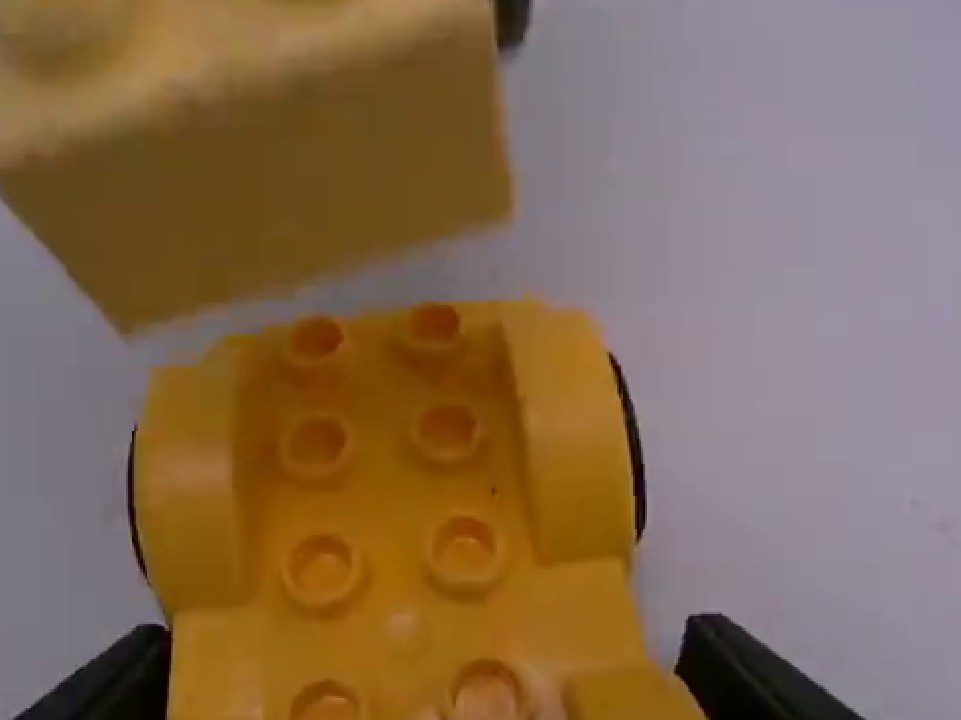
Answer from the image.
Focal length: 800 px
Straight-line distance, gripper fingertips to the block at [233, 90]? I need it in centimeters. Answer: 7.2 cm.
